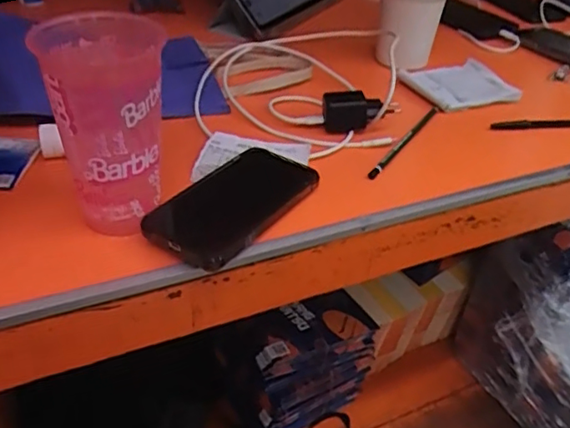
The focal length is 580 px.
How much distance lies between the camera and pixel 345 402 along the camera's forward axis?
111.6 centimetres

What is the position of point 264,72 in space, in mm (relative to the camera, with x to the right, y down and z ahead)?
(-24, -171, 698)

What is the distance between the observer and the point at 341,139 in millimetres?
597

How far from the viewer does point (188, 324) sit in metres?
0.457

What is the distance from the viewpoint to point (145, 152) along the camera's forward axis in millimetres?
406

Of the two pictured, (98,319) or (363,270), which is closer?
(98,319)

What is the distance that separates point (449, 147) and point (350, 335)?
1.439 feet

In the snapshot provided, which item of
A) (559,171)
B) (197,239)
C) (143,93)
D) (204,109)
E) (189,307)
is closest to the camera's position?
(143,93)

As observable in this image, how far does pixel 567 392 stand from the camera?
1003mm

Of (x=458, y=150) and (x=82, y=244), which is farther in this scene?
(x=458, y=150)

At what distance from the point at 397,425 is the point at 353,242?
0.742 meters

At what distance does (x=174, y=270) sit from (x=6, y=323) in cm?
11.4

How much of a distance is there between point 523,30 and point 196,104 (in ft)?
1.880

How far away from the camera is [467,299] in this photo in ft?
3.820

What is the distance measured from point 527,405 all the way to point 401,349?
26.0 centimetres

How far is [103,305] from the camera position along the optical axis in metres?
0.406

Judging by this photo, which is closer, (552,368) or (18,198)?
(18,198)

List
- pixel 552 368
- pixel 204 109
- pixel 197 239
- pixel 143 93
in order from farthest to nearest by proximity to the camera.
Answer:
pixel 552 368 > pixel 204 109 > pixel 197 239 > pixel 143 93

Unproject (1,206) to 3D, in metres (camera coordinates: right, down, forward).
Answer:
(-0.240, -0.006, 0.490)

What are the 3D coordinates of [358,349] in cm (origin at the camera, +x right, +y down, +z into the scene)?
(13.0, 23.9, 102.9)

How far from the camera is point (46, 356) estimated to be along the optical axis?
0.414m

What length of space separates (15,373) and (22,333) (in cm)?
3.8

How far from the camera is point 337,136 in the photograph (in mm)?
594
